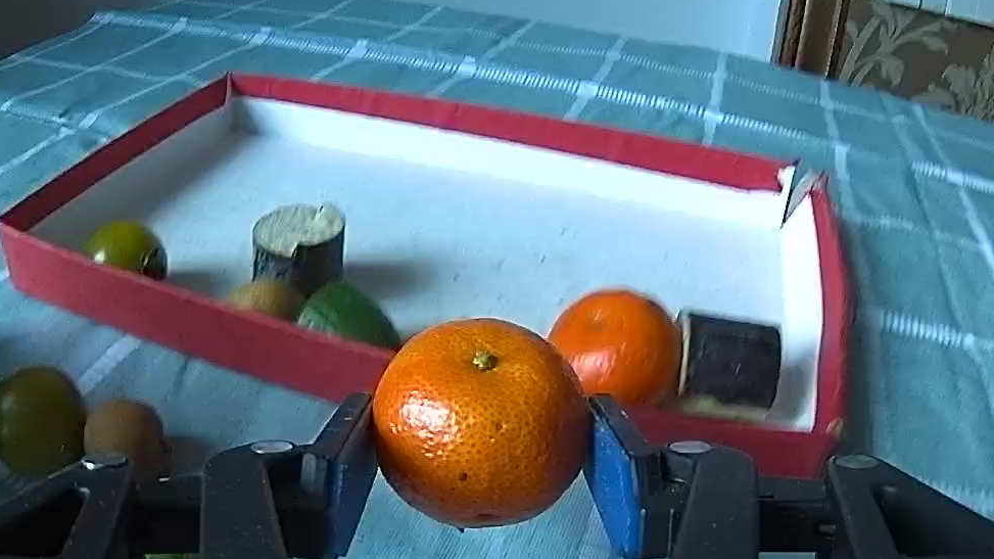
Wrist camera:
Question: Scanning the image column by column from left to right, which do you reach first, the mandarin at [478, 407] or the green fruit at [36, 407]?
Answer: The green fruit

Question: To set a sponge in the opposite half of the image from the green fruit at [36, 407], should the robot put it in the left or right half?
Answer: Right

